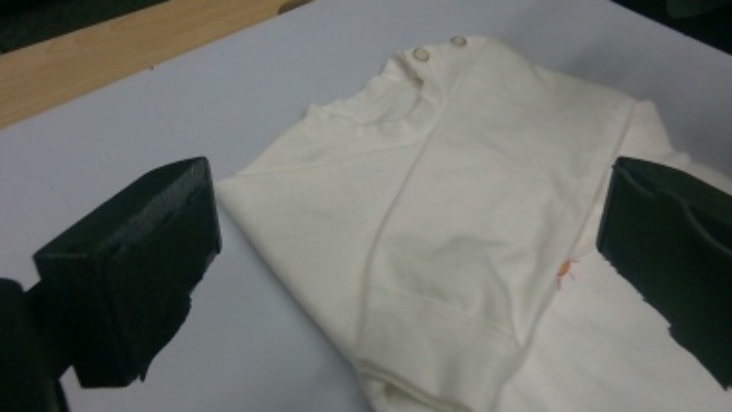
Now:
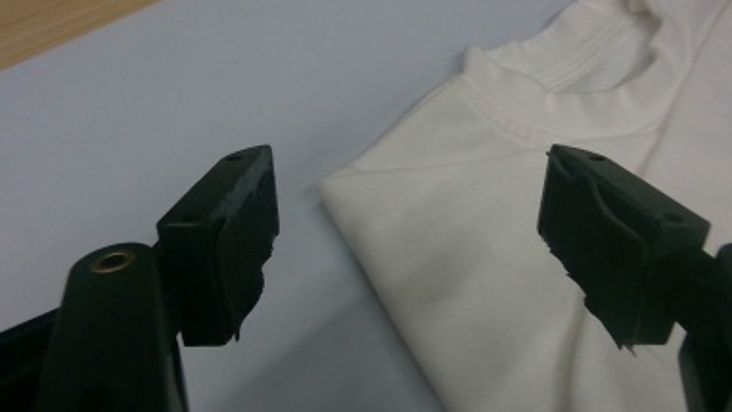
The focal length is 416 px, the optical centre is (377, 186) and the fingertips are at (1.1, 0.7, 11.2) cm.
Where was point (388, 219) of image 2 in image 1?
[260, 202]
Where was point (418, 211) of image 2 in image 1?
[279, 196]
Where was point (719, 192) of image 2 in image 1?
[458, 171]
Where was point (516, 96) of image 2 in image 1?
[338, 129]
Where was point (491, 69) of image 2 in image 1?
[323, 115]
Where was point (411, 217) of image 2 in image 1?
[273, 199]
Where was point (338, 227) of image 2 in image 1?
[227, 210]
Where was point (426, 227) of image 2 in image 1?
[283, 204]
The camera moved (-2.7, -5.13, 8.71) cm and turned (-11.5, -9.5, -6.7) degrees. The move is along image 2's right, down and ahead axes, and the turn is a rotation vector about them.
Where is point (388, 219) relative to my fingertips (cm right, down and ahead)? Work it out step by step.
Match in image 1: (260, 202)
Lens distortion: small
Without the rotation = (260, 202) rotated by (11.5, 9.5, 6.7) degrees = (334, 109)
Shift in y = 109 - 219 = -110 px
Pixels from centre = 109 - 186 = -77 px
Depth = (focal length × move down - pixels from centre × move ahead) / shift = (416 × (-5.13) - (-77) × 8.71) / (-110) = (-2134.08 - (-670.67)) / (-110) = -1463.41 / (-110) = 13.3 cm
Right of the camera = (x - centre x) × depth / focal length = (388 - 377) × 13.3 / 416 = 0.4 cm
Down from the camera = (y - centre y) × depth / focal length = (219 - 186) × 13.3 / 416 = 1.1 cm
Offset = (right, down, depth) - fingertips = (0.4, 1.1, 13.3) - (1.1, 0.7, 11.2) = (-0.7, 0.4, 2.1) cm
Would the fingertips close on that exact spot? no
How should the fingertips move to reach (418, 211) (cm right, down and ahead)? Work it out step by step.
Match in image 1: (279, 196)
Lens distortion: small
Without the rotation = (279, 196) rotated by (11.5, 9.5, 6.7) degrees = (353, 105)
Shift in y = 105 - 211 = -106 px
Pixels from centre = 105 - 186 = -81 px
Depth = (focal length × move down - pixels from centre × move ahead) / shift = (416 × (-5.13) - (-81) × 8.71) / (-106) = (-2134.08 - (-705.51)) / (-106) = -1428.57 / (-106) = 13.5 cm
Right of the camera = (x - centre x) × depth / focal length = (418 - 377) × 13.5 / 416 = 1.3 cm
Down from the camera = (y - centre y) × depth / focal length = (211 - 186) × 13.5 / 416 = 0.8 cm
Offset = (right, down, depth) - fingertips = (1.3, 0.8, 13.5) - (1.1, 0.7, 11.2) = (0.2, 0.1, 2.3) cm
Would the fingertips close on that exact spot? no
